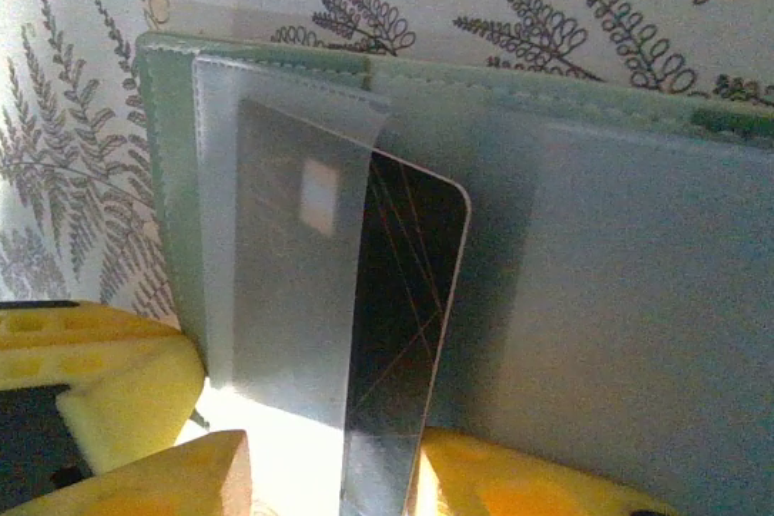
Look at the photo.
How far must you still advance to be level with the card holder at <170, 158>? Approximately 6 centimeters.
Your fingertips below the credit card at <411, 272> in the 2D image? Yes.
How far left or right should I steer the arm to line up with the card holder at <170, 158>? Maybe 4 centimeters left.
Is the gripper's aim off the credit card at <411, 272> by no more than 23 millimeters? no
